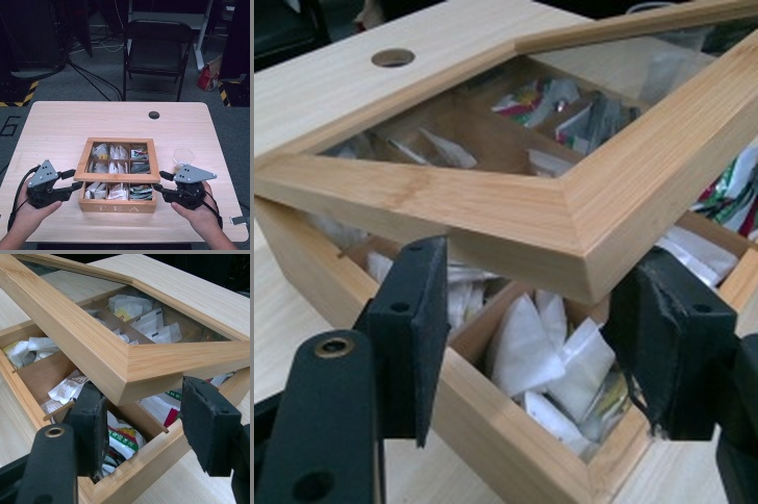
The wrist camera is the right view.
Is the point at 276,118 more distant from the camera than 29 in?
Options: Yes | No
No
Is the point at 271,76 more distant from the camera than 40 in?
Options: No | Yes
No
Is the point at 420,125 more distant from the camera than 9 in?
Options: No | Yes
Yes
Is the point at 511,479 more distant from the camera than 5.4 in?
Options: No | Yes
Yes
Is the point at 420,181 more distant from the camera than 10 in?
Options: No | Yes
No
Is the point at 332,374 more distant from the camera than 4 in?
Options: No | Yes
No
